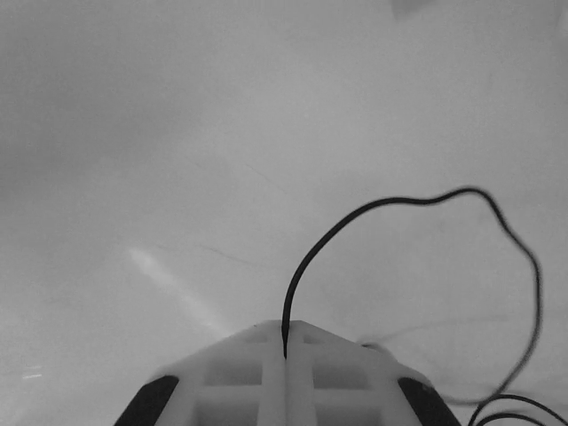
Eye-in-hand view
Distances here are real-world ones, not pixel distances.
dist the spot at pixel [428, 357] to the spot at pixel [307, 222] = 88mm
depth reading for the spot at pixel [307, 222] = 177mm
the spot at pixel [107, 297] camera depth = 199mm
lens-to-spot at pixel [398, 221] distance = 169mm
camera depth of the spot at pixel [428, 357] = 169mm
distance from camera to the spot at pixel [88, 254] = 200mm
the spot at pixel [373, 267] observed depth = 172mm
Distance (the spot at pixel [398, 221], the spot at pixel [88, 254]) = 172mm
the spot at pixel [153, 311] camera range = 194mm
